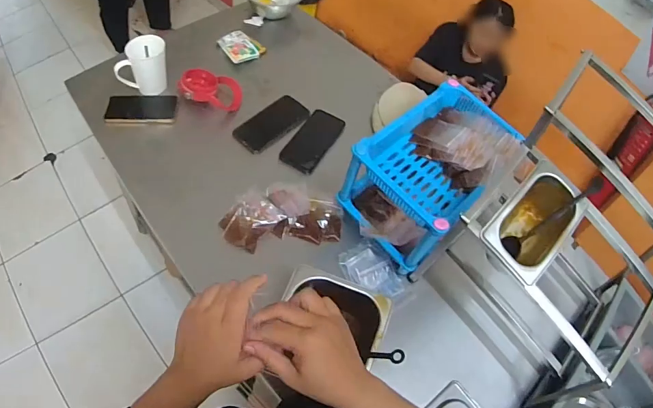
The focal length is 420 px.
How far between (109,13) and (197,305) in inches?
74.67

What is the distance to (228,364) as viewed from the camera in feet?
1.246

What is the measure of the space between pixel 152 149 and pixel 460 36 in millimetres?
1380

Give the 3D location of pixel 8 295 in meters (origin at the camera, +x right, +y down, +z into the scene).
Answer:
(-1.174, 0.400, 1.237)

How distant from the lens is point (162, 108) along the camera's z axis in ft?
2.982

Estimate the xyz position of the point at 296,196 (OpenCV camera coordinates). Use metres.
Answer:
(-0.057, -0.014, 0.794)

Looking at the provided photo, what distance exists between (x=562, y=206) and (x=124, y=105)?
0.933m

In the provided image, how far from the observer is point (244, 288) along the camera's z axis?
0.392m

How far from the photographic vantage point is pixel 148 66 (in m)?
0.802

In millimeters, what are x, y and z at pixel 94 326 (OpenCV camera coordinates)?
(-787, 461, 1275)

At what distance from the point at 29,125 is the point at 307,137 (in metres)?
1.580

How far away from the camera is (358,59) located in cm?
106.9

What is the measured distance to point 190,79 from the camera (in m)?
0.870

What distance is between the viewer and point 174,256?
71.1 centimetres

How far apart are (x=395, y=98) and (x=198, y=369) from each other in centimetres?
73.2

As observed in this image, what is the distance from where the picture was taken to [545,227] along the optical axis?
62.7 cm

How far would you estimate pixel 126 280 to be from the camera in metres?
1.396
